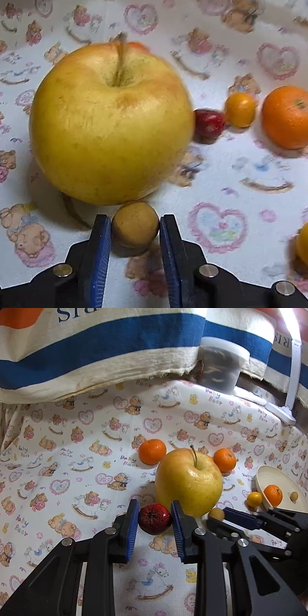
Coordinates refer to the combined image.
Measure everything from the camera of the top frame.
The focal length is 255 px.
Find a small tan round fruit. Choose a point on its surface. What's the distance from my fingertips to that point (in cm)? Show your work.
Where the fingertips would meet: pixel (137, 226), depth ≈ 12.9 cm
Small tan round fruit: pixel (135, 224), depth ≈ 11.9 cm
Forward = object depth - fingertip depth = 11.9 - 12.9 = -1.0 cm
Right of the fingertips ≈ -0.1 cm
Down from the fingertips ≈ -0.4 cm
Total distance = √(forward² + right² + down²) = √((-1.0)² + (-0.1)² + (-0.4)²) = 1.1 cm
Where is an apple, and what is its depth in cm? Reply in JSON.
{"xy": [110, 125], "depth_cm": 10.1}
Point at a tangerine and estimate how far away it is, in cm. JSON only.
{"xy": [290, 116], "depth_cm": 15.6}
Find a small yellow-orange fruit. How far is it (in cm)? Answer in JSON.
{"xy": [240, 109], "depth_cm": 18.0}
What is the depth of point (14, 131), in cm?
19.4
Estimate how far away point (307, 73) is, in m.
0.166
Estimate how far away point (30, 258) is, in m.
0.126
